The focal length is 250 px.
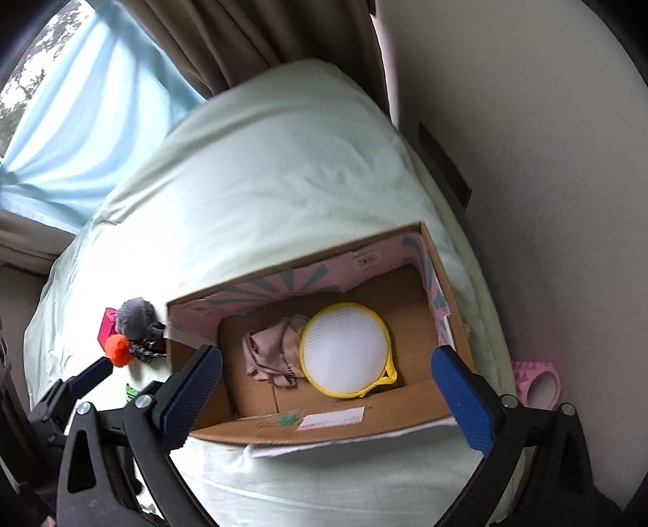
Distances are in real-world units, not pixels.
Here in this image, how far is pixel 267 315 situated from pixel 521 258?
43.8 centimetres

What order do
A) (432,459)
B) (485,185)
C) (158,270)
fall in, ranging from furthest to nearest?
(158,270) > (485,185) > (432,459)

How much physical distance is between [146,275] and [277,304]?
0.339 meters

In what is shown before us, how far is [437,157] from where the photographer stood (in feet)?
1.758

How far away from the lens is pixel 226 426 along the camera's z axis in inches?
9.89

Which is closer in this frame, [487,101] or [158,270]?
[487,101]

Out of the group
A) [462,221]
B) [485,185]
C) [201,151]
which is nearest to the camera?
[485,185]

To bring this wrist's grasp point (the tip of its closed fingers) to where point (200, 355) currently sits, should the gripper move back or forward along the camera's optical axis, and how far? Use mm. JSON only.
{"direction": "back", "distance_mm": 37}

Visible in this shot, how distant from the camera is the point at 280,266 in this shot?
0.754 feet

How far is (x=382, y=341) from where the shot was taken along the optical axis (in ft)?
0.827

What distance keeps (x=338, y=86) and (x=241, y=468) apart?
2.244ft

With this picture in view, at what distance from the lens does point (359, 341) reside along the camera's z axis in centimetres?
25.6

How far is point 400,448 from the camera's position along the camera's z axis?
23.2cm

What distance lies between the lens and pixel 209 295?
25.5 centimetres

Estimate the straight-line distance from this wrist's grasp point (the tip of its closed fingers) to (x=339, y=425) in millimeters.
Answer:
115

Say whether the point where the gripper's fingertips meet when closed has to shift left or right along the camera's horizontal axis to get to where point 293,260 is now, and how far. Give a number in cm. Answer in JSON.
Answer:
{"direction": "left", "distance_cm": 3.0}

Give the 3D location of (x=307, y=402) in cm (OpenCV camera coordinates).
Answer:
(-2.1, 15.3, 27.6)

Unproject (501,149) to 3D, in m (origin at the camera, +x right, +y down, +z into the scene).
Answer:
(0.283, -0.204, 0.284)

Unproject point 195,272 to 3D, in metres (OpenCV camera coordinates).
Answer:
(-0.219, -0.008, 0.383)

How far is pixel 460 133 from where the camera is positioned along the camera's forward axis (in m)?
0.382

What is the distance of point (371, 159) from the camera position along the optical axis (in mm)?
330

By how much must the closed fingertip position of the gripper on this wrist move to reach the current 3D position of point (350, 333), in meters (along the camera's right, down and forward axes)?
(0.026, 0.024, 0.131)

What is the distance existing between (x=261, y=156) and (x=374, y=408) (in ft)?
1.383

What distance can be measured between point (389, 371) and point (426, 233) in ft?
0.480

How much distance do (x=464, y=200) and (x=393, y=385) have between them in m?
0.463

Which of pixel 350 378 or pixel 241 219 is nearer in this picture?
pixel 350 378

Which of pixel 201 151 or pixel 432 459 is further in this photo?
pixel 201 151
